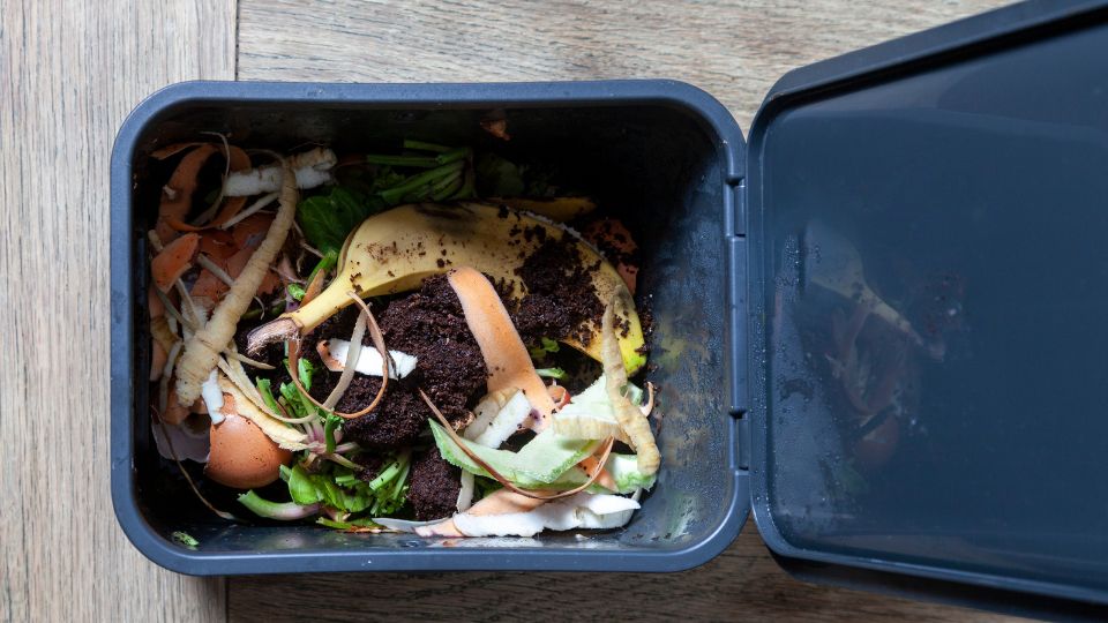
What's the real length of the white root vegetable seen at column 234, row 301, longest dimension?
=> 0.110 m
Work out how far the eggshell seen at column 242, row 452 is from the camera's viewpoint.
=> 0.523 m
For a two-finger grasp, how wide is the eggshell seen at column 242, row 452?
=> 0.043 m
